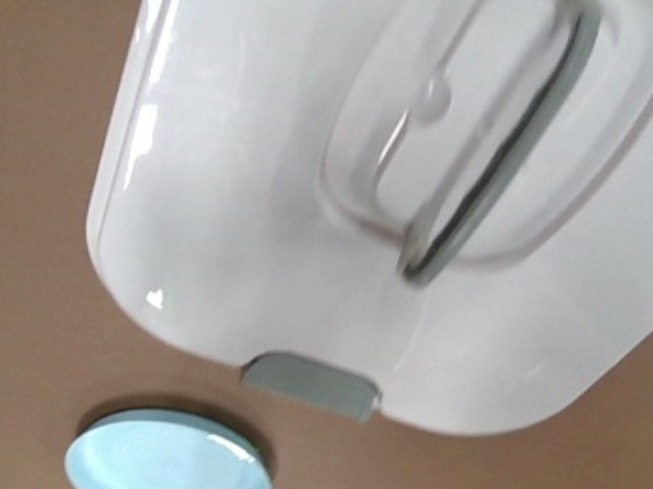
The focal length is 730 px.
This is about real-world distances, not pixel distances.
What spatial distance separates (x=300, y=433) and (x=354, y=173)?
415 mm

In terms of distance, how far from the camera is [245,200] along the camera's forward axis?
0.274 metres

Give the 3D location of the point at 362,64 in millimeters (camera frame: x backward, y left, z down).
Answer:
(-237, -12, -58)

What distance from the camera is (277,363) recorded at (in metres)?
0.332

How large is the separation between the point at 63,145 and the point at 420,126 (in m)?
0.281

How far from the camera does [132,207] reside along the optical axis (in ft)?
0.917

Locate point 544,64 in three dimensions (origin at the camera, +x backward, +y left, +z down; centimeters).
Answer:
(-23.1, -7.0, -5.7)

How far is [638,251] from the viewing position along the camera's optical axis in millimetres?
276

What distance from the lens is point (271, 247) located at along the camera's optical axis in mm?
289

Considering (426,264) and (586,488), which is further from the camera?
(586,488)

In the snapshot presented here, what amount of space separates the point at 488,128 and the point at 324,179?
61mm

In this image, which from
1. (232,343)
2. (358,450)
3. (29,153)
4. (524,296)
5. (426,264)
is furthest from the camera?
(358,450)

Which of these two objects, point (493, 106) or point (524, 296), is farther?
point (524, 296)

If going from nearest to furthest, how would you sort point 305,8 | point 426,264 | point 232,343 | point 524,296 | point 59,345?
point 305,8
point 426,264
point 524,296
point 232,343
point 59,345

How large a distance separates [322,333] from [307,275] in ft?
0.112

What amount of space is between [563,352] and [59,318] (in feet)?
1.287

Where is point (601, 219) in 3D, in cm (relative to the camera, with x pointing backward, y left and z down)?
(-26.8, -10.3, -0.9)

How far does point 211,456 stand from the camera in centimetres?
64.9

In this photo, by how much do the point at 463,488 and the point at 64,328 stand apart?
38.1 cm

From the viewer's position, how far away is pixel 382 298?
0.301 metres

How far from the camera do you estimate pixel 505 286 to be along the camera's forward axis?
0.292 meters

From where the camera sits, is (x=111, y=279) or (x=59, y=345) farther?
(x=59, y=345)

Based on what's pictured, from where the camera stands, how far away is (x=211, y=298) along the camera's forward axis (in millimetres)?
309
